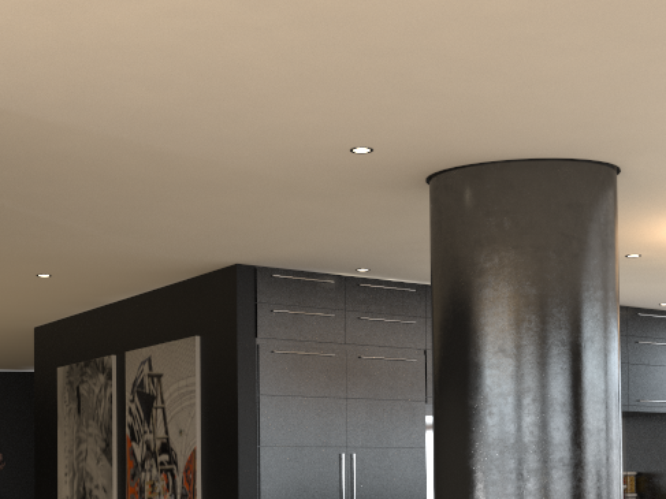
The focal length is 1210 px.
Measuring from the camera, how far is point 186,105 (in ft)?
15.9

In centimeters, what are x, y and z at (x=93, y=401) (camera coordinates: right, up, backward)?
(-194, -123, -976)

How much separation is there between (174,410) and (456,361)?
349 cm

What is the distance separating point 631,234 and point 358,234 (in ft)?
5.33

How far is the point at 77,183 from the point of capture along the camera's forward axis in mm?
5999

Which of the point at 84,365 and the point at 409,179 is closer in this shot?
the point at 409,179

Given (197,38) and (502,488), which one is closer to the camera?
(197,38)

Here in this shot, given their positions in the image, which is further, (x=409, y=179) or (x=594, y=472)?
(x=409, y=179)

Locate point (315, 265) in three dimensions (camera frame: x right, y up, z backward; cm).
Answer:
(-12, -12, -820)

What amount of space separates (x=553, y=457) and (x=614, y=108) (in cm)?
155

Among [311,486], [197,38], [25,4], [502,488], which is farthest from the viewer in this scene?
[311,486]

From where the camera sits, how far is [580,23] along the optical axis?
13.2ft

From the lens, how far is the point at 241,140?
208 inches

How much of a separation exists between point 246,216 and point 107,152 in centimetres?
139

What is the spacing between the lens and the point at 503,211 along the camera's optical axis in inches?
220

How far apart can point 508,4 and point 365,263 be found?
434cm

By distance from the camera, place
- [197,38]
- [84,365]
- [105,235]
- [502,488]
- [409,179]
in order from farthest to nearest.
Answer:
1. [84,365]
2. [105,235]
3. [409,179]
4. [502,488]
5. [197,38]

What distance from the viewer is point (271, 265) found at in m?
8.19

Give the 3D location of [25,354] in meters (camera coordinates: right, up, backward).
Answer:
(-3.38, -1.16, -13.34)

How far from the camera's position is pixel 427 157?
5.59m

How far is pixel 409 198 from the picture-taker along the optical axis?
250 inches

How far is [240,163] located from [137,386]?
12.7 feet

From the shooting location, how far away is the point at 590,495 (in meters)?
5.35
